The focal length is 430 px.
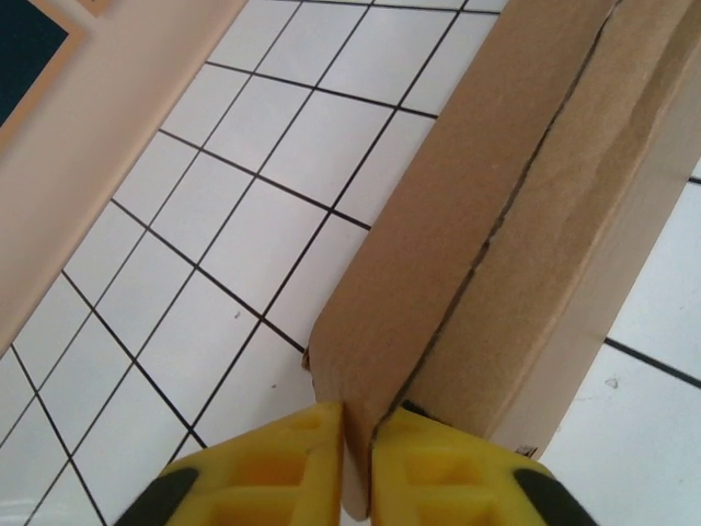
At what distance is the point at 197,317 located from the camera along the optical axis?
36.7 centimetres

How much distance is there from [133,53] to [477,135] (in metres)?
0.529

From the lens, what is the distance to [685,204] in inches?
8.94

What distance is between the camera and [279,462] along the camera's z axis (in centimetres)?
7.2

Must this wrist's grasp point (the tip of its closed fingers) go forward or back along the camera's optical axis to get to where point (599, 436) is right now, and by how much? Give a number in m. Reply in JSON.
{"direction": "forward", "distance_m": 0.114}

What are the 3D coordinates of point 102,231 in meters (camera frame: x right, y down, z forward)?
(-0.280, -0.038, 0.489)

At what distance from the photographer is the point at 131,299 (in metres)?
0.418

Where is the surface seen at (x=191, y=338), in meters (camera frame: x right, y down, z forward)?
(-0.132, 0.061, 0.362)

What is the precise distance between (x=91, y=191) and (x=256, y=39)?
0.879ft

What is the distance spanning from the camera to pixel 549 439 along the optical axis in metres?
0.211

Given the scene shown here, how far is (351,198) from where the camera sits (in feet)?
1.103

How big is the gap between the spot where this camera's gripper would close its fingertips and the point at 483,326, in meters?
0.035

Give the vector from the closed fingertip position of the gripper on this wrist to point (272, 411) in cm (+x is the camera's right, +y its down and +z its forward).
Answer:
(-5.4, 6.7, 20.6)

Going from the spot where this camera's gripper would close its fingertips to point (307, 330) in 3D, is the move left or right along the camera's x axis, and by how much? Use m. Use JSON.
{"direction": "left", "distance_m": 0.031}

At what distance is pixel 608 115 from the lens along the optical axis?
0.329ft

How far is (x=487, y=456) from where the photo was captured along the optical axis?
68 millimetres

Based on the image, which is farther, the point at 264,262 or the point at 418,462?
the point at 264,262

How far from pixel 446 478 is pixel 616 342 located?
0.189 metres

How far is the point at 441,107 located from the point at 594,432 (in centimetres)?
23.8

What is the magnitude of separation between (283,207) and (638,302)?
0.261 m

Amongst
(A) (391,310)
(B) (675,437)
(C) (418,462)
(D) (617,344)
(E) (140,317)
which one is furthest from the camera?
(E) (140,317)

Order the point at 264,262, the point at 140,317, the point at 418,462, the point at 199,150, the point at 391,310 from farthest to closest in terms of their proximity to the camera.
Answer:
the point at 199,150
the point at 140,317
the point at 264,262
the point at 391,310
the point at 418,462

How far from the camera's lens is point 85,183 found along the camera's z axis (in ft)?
1.694

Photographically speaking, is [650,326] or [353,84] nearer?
[650,326]

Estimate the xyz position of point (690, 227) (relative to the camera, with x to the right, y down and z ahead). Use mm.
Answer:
(177, -20, 222)

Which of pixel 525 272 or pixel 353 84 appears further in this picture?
pixel 353 84

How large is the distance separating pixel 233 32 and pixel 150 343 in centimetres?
37.5
